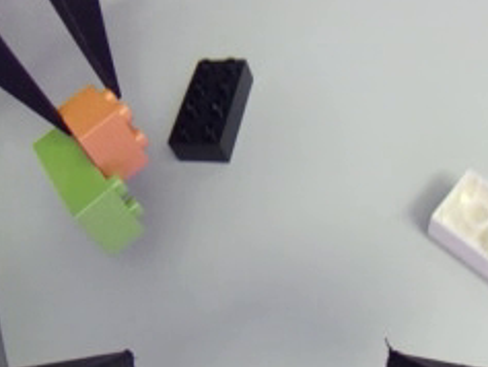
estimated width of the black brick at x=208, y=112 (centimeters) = 3.6
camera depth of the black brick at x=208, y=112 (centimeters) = 25.0
